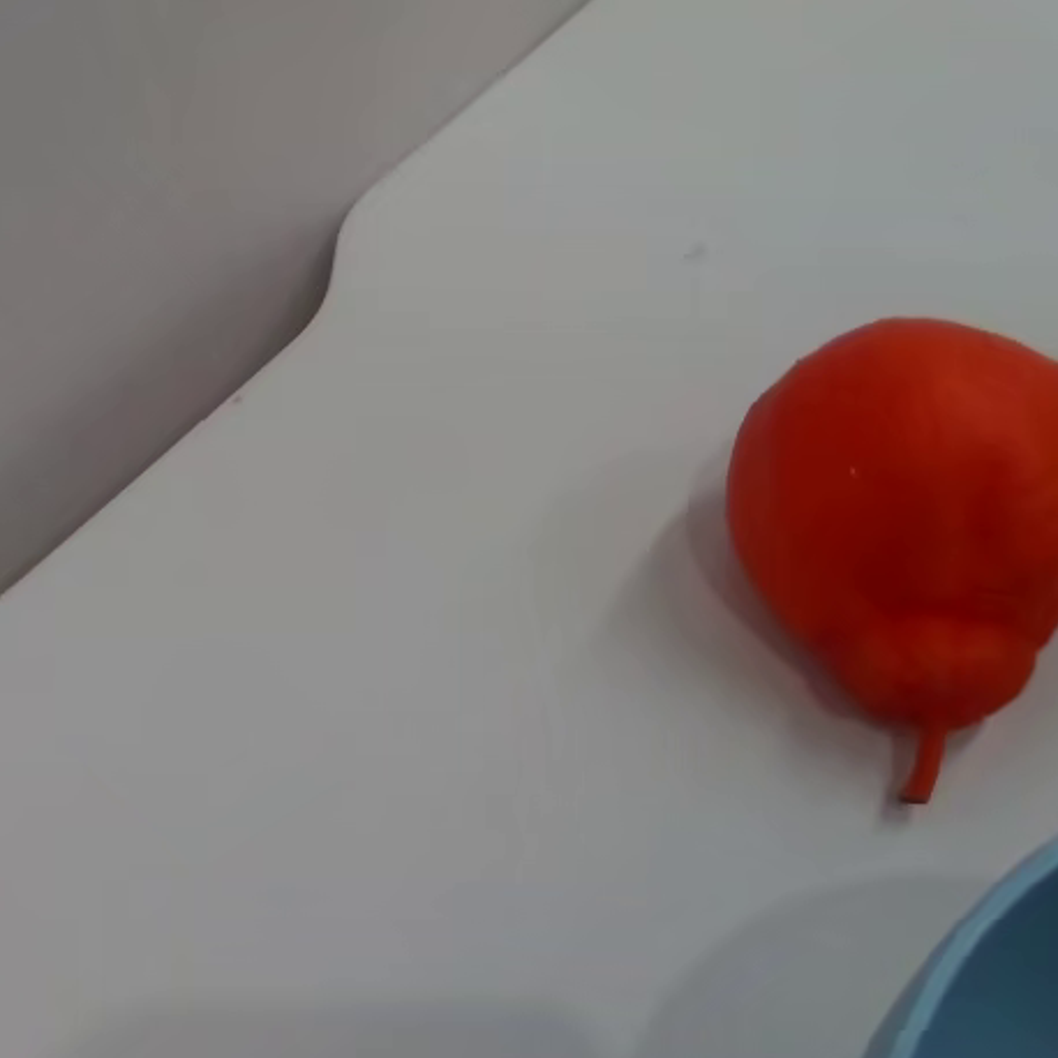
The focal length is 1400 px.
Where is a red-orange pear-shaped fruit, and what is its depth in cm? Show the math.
Position in the image: (927, 470)
Endpoints: (804, 645), (1048, 358)
Apparent size = sqrt((1048 - 804)^2 + (645 - 358)^2) = 377 px
Physical size: about 7.5 cm
Distance from the camera = focal length * physical size / apparent size = 1400 * 7.5 / 377 = 27.9 cm
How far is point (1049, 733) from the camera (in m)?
0.302
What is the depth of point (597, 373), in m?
0.376
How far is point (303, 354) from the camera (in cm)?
38.6
